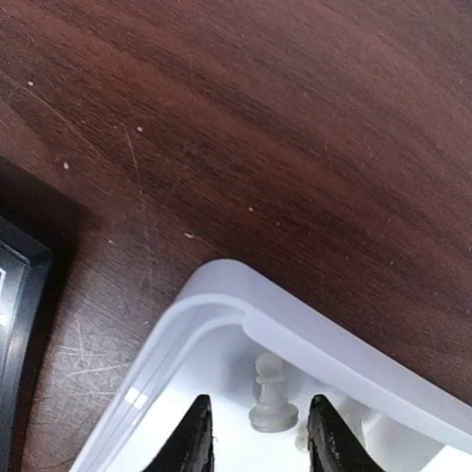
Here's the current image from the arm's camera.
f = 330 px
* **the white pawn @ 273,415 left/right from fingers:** right 0.4 cm
